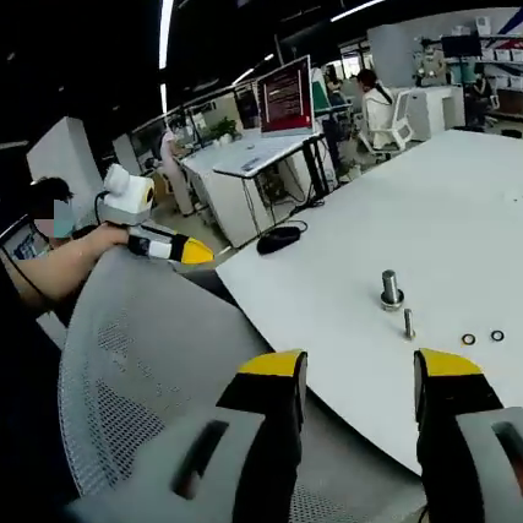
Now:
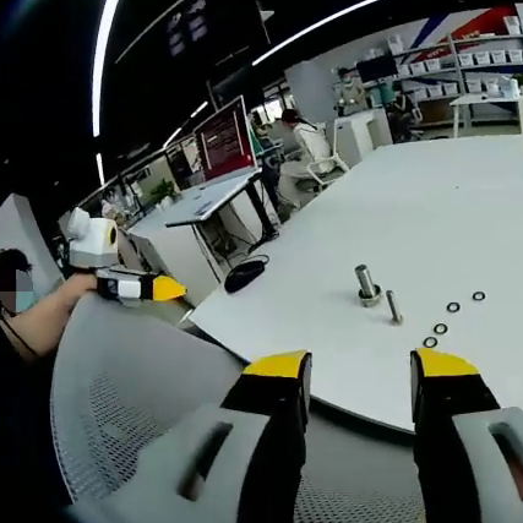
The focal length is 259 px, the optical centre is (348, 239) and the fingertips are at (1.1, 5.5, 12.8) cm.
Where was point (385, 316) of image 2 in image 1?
[399, 328]
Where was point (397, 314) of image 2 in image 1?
[411, 330]
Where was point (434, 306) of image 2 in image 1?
[449, 332]
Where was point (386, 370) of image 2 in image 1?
[388, 387]
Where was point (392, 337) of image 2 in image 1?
[401, 352]
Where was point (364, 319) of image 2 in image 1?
[379, 324]
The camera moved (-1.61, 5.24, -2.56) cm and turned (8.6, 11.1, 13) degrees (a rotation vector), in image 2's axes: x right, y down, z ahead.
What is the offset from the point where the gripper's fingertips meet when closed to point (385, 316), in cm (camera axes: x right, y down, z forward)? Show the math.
In image 1: (399, 328)
Lens distortion: small
With the camera's turn undone = (399, 328) rotated by (-8.6, -11.1, -13) degrees = (374, 362)
Parallax in y = 362 - 316 = 46 px
Pixels from centre = 362 - 239 = 123 px
Depth = (focal length * move down - pixels from centre * move ahead) / parallax = (259 * 5.24 - 123 * (-2.56)) / 46 = (1357.16 - (-314.88)) / 46 = 1672.04 / 46 = 36.3 cm
Right of the camera ≈ 5.4 cm
Down from the camera ≈ 11.2 cm
From the fingertips = (right, down, depth) - fingertips = (5.4, 11.2, 36.3) - (1.1, 5.5, 12.8) = (4.3, 5.7, 23.5) cm
Between the fingers? no
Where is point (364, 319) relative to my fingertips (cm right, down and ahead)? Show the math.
In image 1: (379, 324)
Lens distortion: small
With the camera's turn undone = (379, 324) rotated by (-8.6, -11.1, -13) degrees = (353, 364)
Parallax in y = 364 - 319 = 45 px
Pixels from centre = 364 - 239 = 125 px
Depth = (focal length * move down - pixels from centre * move ahead) / parallax = (259 * 5.24 - 125 * (-2.56)) / 45 = (1357.16 - (-320)) / 45 = 1677.16 / 45 = 37.3 cm
Right of the camera ≈ 2.4 cm
Down from the camera ≈ 11.9 cm
From the fingertips = (right, down, depth) - fingertips = (2.4, 11.9, 37.3) - (1.1, 5.5, 12.8) = (1.3, 6.4, 24.5) cm
Between the fingers? no
